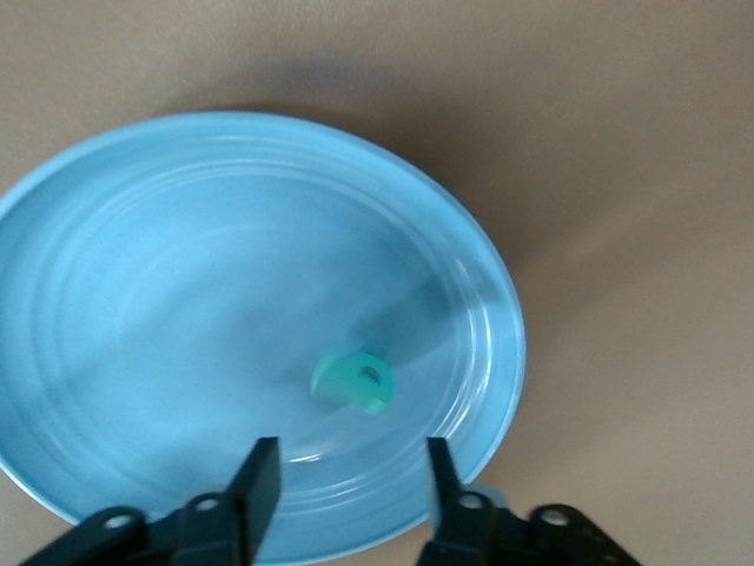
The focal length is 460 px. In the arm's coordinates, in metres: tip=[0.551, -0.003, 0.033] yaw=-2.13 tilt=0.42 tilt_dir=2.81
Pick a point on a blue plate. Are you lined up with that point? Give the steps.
Blue plate: at (143, 261)
Spot straight below the gripper: (348, 405)
Error right in the picture ≈ -0.066 m
Error up in the picture ≈ 0.068 m
Picture right, in the arm's axes = (cos(yaw), sin(yaw)) = (cos(-2.13), sin(-2.13)) = (-0.531, -0.848)
Picture up, in the arm's axes = (-sin(yaw), cos(yaw)) = (0.848, -0.531)
Move = error right × picture right + error up × picture up = -0.066 × (-0.531, -0.848) + 0.068 × (0.848, -0.531) = (0.093, 0.020) m
Goal = tip + move = (0.551, -0.003) + (0.093, 0.020) = (0.644, 0.017) m
Length of the move = √(0.093² + 0.020²) = 0.095 m
Lined up (within 0.02 m)? 0.095 ≥ 0.02, so no
